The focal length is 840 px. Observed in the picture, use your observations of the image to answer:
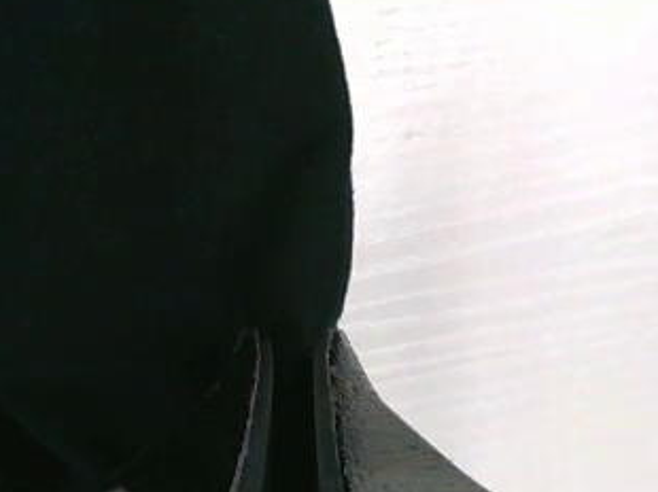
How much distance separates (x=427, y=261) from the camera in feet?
0.68

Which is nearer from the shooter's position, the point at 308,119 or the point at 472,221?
the point at 308,119

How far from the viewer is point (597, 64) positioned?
215 mm

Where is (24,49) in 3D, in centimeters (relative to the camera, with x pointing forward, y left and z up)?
(15.2, 5.6, 3.6)

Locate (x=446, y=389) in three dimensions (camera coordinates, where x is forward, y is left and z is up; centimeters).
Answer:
(21.5, -3.0, -3.7)

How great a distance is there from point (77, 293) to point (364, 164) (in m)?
0.07

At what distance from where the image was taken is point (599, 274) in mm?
225

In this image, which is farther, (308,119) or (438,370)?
(438,370)

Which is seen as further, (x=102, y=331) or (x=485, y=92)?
(x=485, y=92)

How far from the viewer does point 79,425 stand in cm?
16.4

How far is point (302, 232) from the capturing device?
0.15 m

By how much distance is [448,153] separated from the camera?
0.674ft

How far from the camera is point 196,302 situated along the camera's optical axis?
161 mm

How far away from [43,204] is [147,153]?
22 millimetres

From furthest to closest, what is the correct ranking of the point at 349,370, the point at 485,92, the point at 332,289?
the point at 485,92 → the point at 332,289 → the point at 349,370

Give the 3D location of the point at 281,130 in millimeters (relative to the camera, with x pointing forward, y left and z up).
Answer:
(158, 9, 22)

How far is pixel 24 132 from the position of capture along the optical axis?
153 mm

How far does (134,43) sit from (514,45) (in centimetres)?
9.7

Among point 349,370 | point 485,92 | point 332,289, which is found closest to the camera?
point 349,370

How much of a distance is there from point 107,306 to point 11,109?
0.04m

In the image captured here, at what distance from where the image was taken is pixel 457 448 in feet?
0.72

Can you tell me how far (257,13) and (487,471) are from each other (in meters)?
0.14

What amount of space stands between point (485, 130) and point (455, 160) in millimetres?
11
